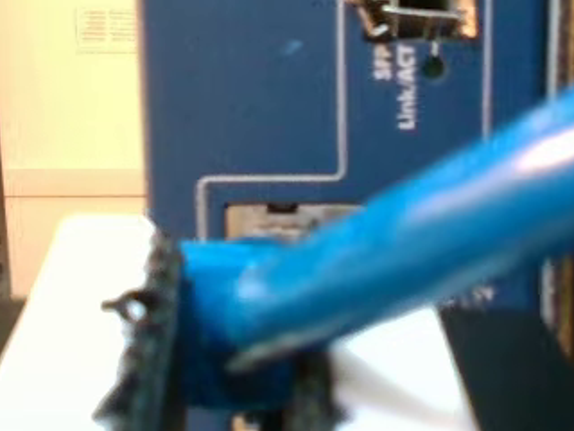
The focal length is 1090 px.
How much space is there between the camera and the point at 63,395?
0.078 meters

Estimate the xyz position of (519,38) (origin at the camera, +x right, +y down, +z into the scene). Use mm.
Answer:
(24, -18, 114)

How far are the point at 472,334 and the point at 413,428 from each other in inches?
0.62

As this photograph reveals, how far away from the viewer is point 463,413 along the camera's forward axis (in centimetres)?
7.8

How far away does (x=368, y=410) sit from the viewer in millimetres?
78

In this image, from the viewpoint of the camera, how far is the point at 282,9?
116 mm

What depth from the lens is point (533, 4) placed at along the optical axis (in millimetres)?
114

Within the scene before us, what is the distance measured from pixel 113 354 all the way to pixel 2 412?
0.035 ft

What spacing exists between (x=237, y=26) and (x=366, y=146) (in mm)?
19

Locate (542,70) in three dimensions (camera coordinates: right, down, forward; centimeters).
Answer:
(2.6, -1.5, 11.5)

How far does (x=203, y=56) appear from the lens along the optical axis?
11.7 cm

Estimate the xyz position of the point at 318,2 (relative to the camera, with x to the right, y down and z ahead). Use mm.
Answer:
(3, -22, 115)

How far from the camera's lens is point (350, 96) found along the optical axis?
0.117 meters

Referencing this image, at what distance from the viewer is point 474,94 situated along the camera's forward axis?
0.116 meters

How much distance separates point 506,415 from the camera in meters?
0.078
